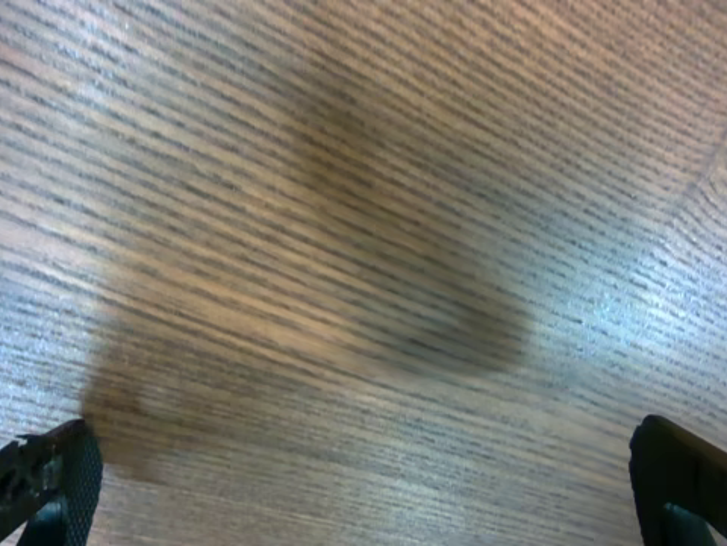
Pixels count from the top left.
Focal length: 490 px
Q1. What is the distance between the camera and the surface at (617, 228)? Report lengths in inches. Reply in plain English.
A1. The surface at (617, 228) appears at a camera distance of 4.1 inches.

Q2. What depth does the camera see the surface at (633, 254) at? Report lengths in inches. Reply in plain English.
A2. The surface at (633, 254) appears at a camera distance of 4.2 inches.

Q3. The surface at (227, 78) closer than the surface at (585, 272)?
A3. yes

Q4. distance from camera to the surface at (103, 436)? Report lengths in inches. Reply in plain English.
A4. Seen from the camera, the surface at (103, 436) lies at a depth of 4.0 inches.

Q5. Please tell me the depth of the surface at (118, 502) as seen from the camera. Report lengths in inches. Reply in plain English.
A5. The surface at (118, 502) lies at roughly 3.6 inches from the camera.

Q6. How far off is the surface at (617, 41) from whoever took this picture? Report lengths in inches. Reply in plain English.
A6. The distance between the camera and the surface at (617, 41) comes out to 3.6 inches.

Q7. how far away is the surface at (227, 78) from the surface at (585, 272)
Report lengths in inches. Reply in plain English.
A7. The actual distance between the surface at (585, 272) and the surface at (227, 78) is close to 3.2 inches.

